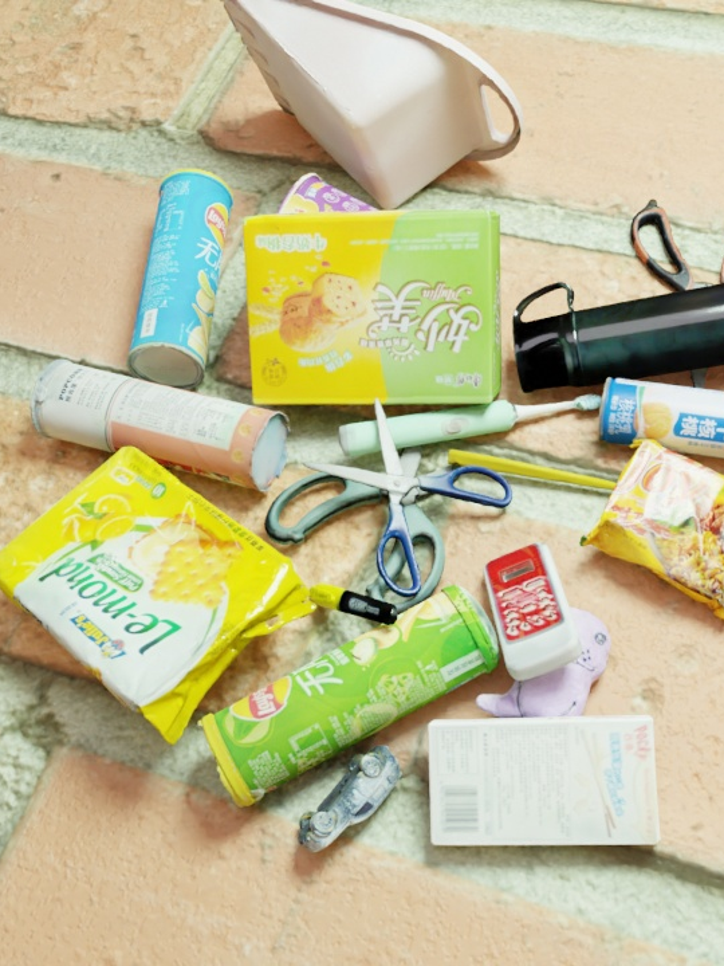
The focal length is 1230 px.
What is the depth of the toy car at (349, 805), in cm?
87.3
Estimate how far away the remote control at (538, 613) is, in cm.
90.7
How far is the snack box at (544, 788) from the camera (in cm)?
85.1
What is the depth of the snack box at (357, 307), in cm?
102.9
